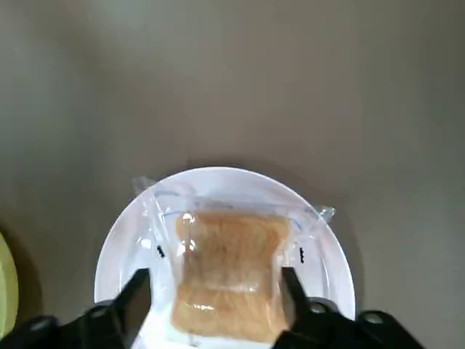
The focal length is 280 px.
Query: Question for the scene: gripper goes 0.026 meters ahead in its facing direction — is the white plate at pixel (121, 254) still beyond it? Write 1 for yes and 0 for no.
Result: 1
